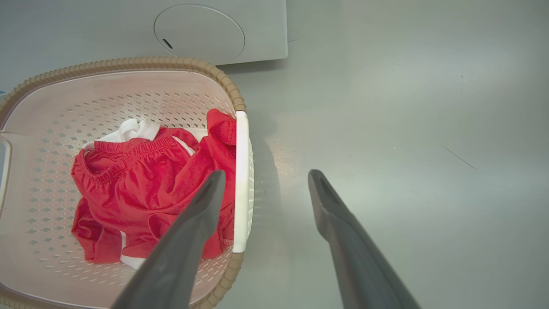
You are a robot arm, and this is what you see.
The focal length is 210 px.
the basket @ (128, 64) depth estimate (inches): 8.5
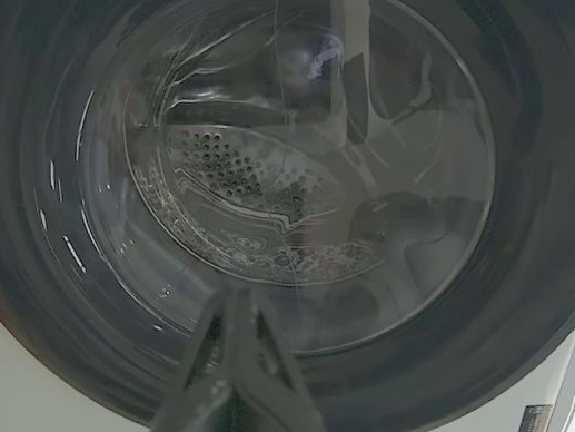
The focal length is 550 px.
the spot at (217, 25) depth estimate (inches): 14.5
